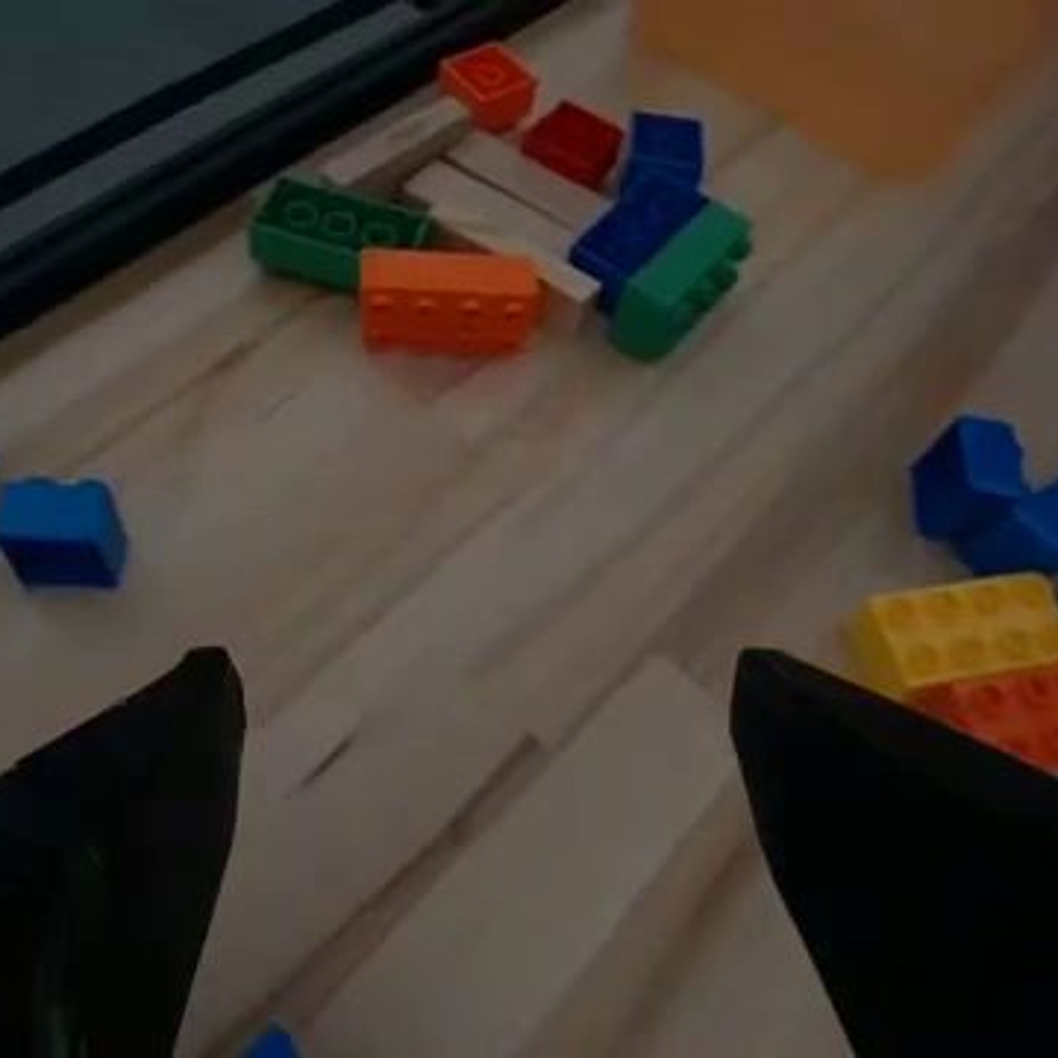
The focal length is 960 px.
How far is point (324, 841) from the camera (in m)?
0.274
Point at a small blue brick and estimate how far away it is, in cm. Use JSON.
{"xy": [60, 533], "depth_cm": 28.1}
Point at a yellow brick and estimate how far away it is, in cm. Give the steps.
Location: (985, 627)
Edge pixels: (952, 584), (972, 676)
Span in the image = √((972 − 952)² + (676 − 584)²) = 94 px
Real span ≈ 3.0 cm
Depth = focal length × real span / span in the image = 960 × 3.0 / 94 = 30.6 cm
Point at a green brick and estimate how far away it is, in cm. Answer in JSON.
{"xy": [321, 224], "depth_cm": 37.5}
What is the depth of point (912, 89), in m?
0.406
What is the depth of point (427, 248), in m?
0.374
